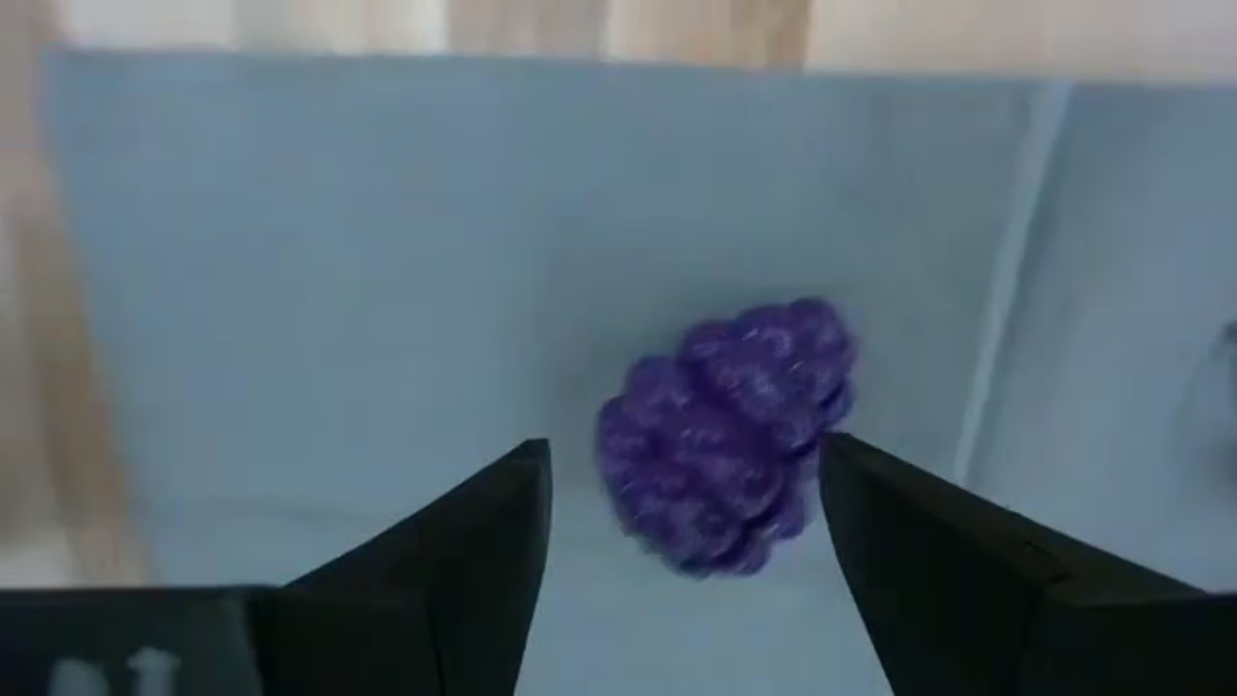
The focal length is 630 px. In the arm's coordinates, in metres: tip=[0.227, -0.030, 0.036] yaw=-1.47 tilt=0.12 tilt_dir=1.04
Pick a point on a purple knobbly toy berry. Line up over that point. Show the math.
Purple knobbly toy berry: pixel (733, 435)
Spot straight below the gripper: (685, 406)
Gap right in the image ≈ 0.011 m
Gap up in the image ≈ -0.005 m
Image right, in the arm's axes = (cos(yaw), sin(yaw)) = (cos(-1.47), sin(-1.47)) = (0.101, -0.995)
Image up, in the arm's axes = (-sin(yaw), cos(yaw)) = (0.995, 0.101)
Move = gap right × image right + gap up × image up = 0.011 × (0.101, -0.995) + (-0.005) × (0.995, 0.101) = (-0.004, -0.011) m
New position = tip + move = (0.227, -0.030) + (-0.004, -0.011) = (0.223, -0.041) m
Length of the move = √((-0.004)² + (-0.011)²) = 0.012 m
Already lined up (within 0.02 m)? 0.012 < 0.02, so yes
